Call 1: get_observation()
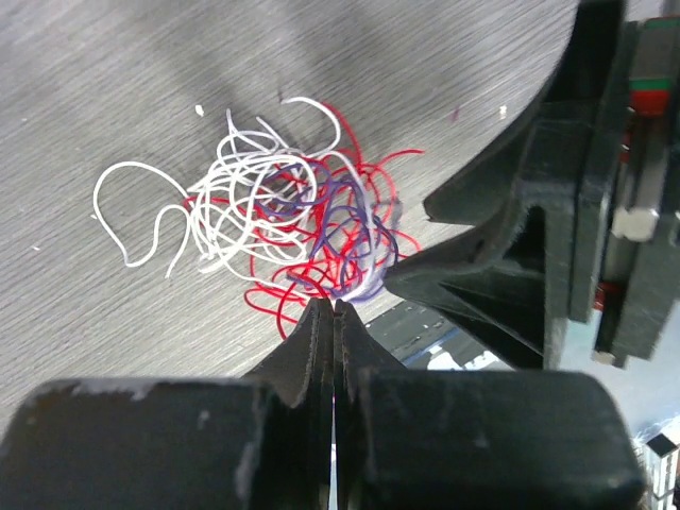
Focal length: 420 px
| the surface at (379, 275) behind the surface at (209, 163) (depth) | 69 mm |
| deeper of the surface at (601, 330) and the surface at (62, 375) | The surface at (62, 375) |
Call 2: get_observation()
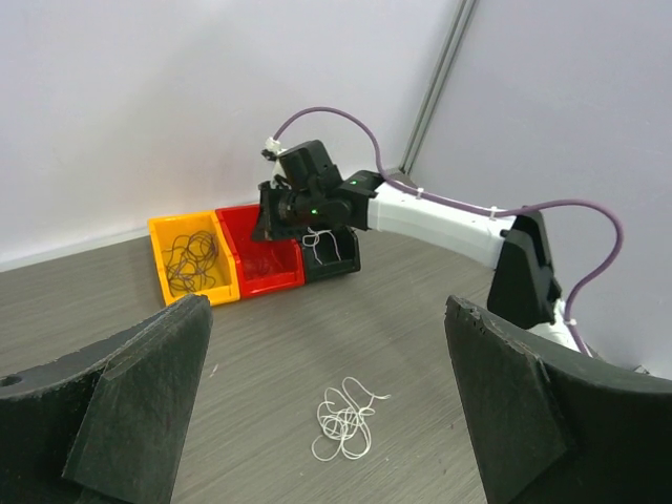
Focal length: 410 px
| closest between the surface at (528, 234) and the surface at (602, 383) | The surface at (602, 383) |
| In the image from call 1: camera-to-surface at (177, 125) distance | 213 mm |
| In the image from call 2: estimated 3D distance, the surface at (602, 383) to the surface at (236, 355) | 647 mm |
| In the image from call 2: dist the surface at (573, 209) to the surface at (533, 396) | 869 mm |
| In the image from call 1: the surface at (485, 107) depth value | 262 mm |
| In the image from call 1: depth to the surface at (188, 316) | 269 mm |
